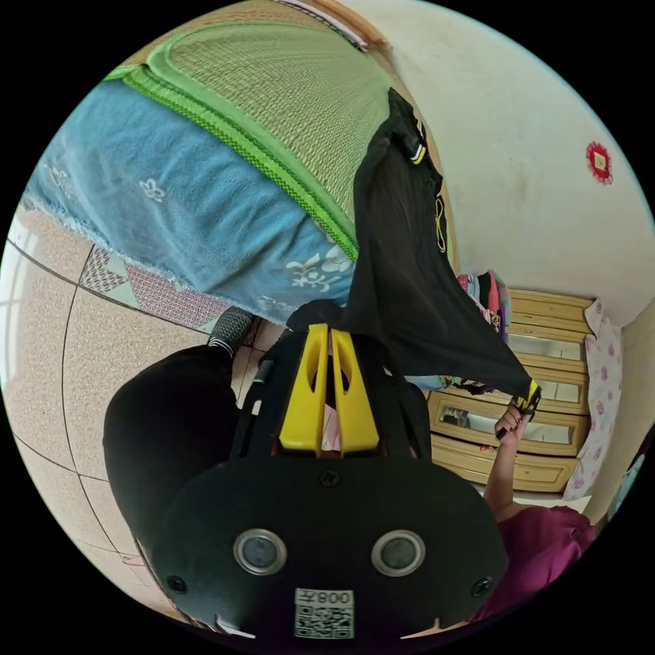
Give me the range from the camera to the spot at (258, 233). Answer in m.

about 0.183m

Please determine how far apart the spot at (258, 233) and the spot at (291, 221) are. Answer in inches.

about 1.5in

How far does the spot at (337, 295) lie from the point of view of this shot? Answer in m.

about 0.303m

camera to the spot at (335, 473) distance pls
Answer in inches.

about 1.9in

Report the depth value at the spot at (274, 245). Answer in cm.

about 20.2cm

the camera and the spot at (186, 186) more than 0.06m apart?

yep

